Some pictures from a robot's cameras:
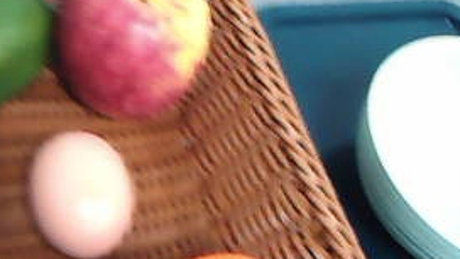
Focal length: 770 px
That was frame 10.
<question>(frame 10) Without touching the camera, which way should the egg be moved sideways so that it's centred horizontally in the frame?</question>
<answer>Right.</answer>
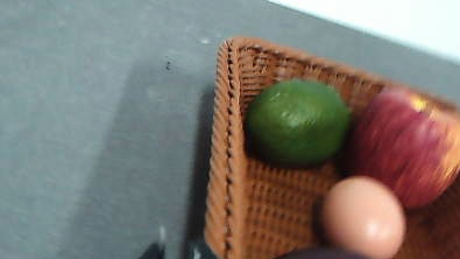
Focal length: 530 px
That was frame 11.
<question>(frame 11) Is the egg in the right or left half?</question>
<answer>Right.</answer>
